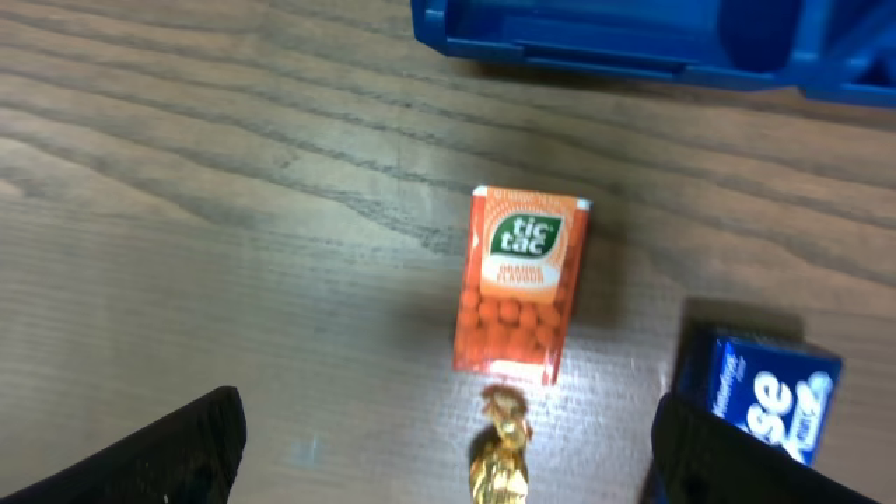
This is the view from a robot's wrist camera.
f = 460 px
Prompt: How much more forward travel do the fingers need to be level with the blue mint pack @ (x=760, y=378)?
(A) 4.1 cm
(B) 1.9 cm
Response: A

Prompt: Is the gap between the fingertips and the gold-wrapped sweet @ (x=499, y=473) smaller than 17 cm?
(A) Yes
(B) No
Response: A

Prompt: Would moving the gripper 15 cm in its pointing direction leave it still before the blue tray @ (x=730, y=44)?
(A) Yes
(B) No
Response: B

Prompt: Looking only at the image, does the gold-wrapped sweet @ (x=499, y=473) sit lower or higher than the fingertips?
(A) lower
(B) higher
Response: A

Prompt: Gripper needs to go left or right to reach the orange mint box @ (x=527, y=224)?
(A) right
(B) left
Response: A

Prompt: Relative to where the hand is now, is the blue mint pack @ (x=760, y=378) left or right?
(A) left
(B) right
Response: B

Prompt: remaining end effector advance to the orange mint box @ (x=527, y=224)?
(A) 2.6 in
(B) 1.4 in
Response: A

